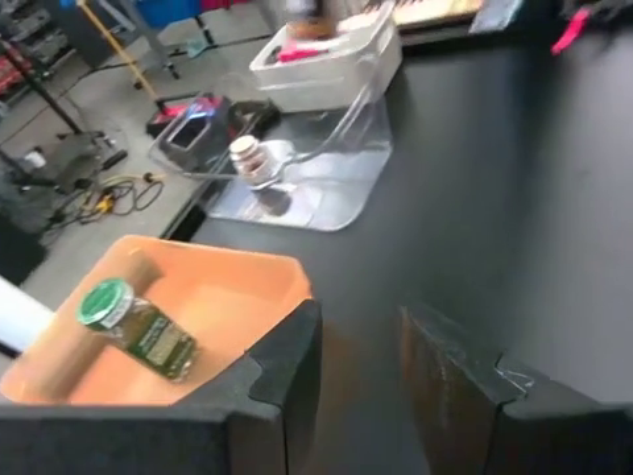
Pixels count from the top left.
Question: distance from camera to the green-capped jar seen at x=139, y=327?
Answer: Depth: 13.8 inches.

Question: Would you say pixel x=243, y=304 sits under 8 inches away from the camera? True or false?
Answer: false

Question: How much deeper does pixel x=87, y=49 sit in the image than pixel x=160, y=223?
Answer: Something like 87.8 inches.

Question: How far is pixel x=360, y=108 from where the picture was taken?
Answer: The camera is 16.1 inches from pixel x=360, y=108.

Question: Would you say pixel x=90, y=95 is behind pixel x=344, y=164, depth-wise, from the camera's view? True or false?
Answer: true

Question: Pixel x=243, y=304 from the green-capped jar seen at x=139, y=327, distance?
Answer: About 4.2 inches.

